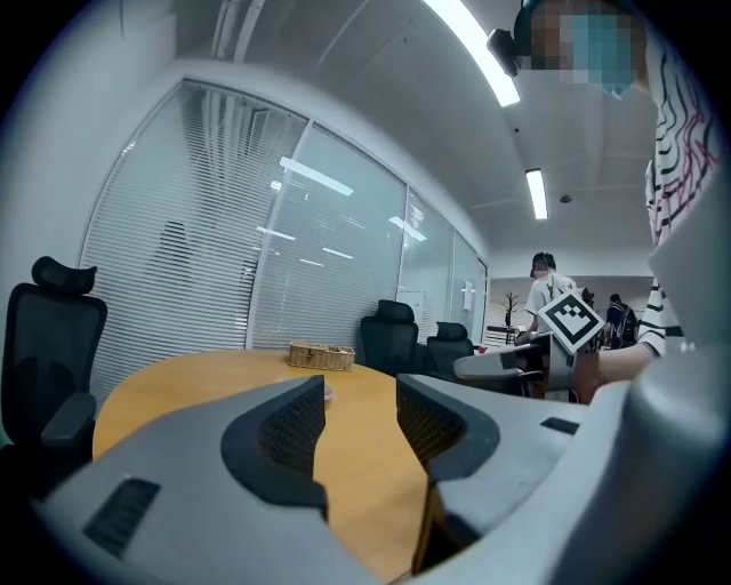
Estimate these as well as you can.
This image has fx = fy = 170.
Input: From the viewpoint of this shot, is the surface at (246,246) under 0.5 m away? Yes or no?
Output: No
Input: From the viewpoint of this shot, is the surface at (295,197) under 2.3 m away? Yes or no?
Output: Yes
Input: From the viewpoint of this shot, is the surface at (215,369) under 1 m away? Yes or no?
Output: Yes
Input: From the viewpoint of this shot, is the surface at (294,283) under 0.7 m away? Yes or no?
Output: No
